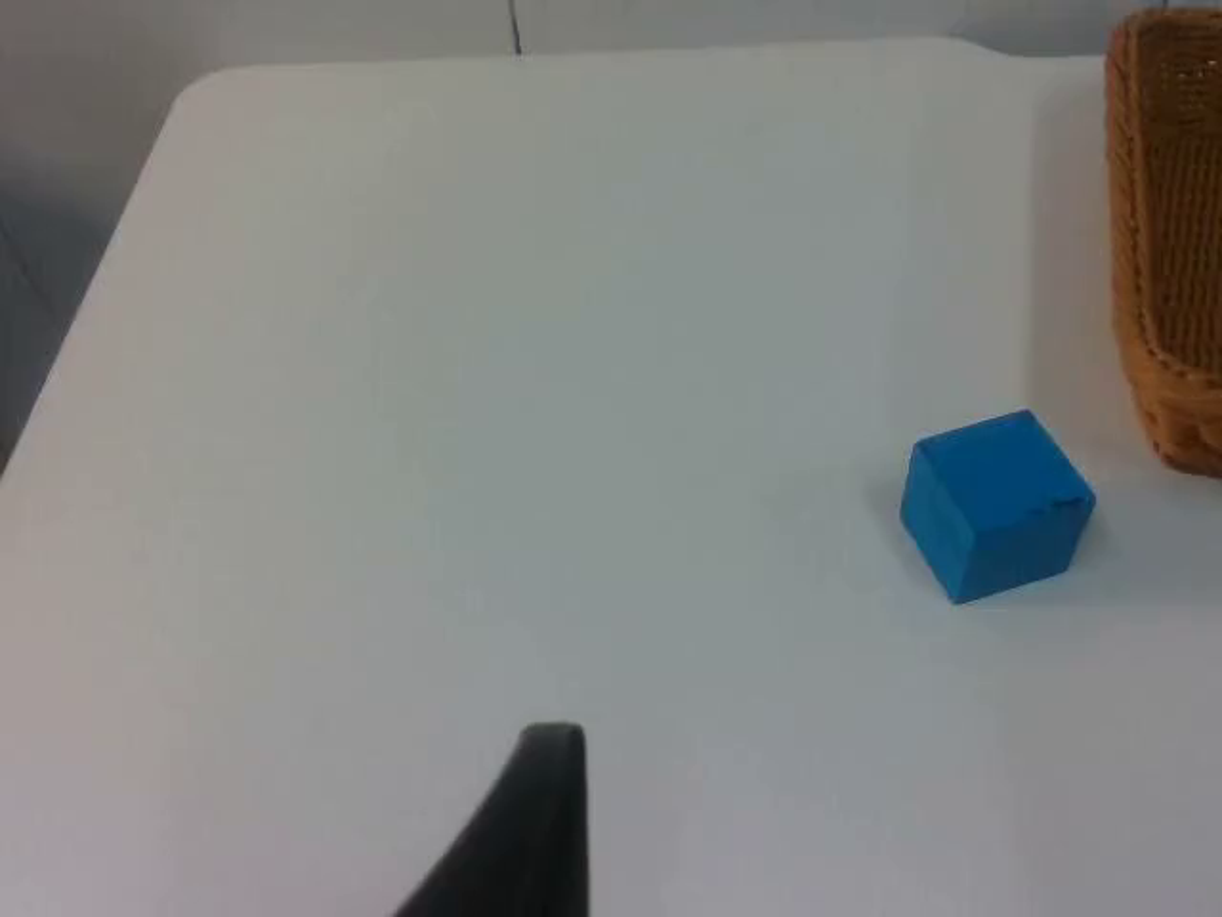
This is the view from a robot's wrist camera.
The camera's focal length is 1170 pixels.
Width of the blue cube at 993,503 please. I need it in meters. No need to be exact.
roughly 0.07 m

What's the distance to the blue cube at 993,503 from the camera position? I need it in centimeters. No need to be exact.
Roughly 43 cm.

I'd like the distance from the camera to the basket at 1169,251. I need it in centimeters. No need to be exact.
I'd estimate 57 cm.

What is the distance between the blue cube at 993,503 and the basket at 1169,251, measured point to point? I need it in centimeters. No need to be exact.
22 cm

